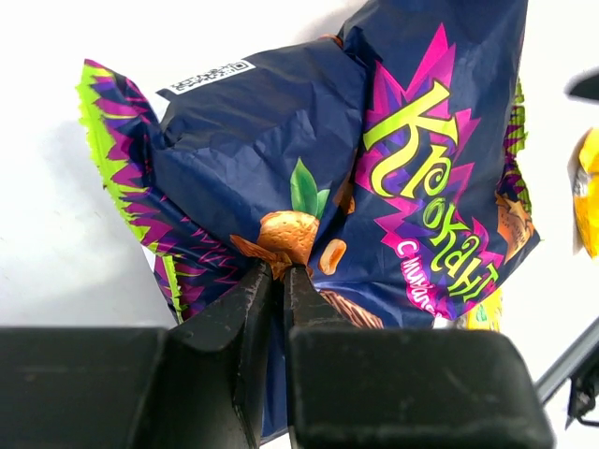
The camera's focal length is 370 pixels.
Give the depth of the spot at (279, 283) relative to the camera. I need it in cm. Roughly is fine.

about 13cm

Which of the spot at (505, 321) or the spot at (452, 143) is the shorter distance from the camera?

the spot at (452, 143)

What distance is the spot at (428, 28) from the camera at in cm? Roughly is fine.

about 14cm

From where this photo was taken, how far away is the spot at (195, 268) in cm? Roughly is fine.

about 13cm

